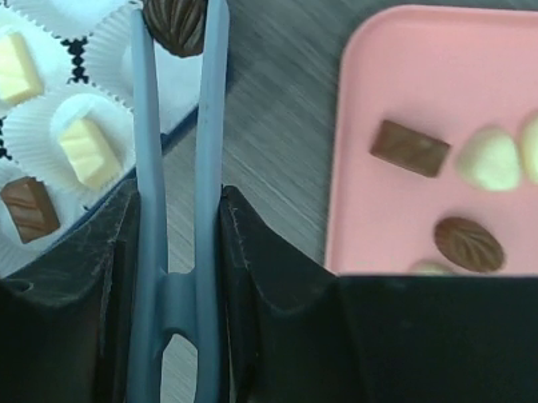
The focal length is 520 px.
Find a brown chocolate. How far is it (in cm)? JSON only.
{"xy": [467, 246], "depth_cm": 26.1}
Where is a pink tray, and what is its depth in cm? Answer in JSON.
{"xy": [445, 72], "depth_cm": 27.4}
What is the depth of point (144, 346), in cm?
10.4
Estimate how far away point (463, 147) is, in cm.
27.2
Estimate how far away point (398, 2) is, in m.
0.277
